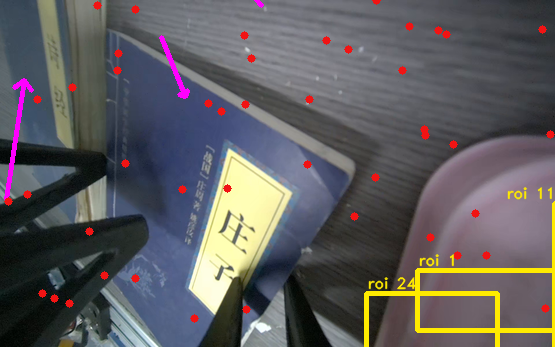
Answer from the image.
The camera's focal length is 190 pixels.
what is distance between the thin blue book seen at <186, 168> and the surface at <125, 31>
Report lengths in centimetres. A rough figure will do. 8 cm
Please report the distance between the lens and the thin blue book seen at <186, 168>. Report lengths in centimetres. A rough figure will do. 9 cm
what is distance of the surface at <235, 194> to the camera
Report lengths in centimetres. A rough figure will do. 9 cm
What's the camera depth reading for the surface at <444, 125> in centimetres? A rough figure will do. 6 cm
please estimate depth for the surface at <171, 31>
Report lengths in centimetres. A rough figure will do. 9 cm
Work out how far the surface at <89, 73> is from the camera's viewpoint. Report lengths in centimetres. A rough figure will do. 11 cm
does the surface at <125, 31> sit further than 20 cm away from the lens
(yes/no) No
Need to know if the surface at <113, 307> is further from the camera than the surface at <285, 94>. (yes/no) Yes
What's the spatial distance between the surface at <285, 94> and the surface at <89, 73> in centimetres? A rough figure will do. 12 cm
